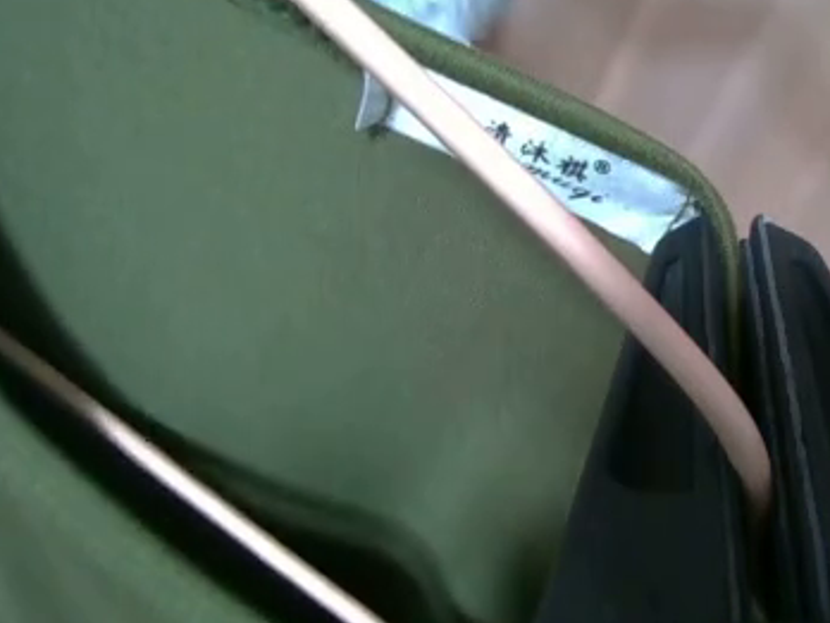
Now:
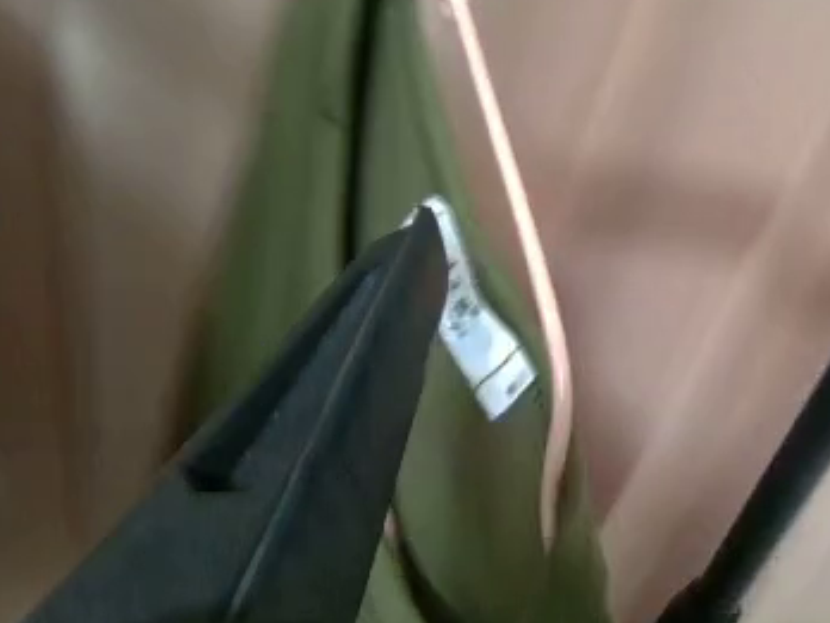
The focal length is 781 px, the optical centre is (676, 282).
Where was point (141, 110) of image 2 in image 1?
[524, 0]
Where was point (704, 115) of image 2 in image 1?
out of view
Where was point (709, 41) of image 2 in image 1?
out of view
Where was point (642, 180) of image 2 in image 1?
out of view
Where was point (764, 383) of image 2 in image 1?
out of view
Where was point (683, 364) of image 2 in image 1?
out of view
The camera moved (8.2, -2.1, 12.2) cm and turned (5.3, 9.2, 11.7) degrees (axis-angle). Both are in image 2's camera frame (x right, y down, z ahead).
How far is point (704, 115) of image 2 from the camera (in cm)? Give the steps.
In image 1: out of view, so can't triangulate
Depth by eye ≈ 51.4 cm
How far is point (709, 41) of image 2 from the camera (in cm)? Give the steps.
In image 1: out of view, so can't triangulate
Depth by eye ≈ 48.7 cm
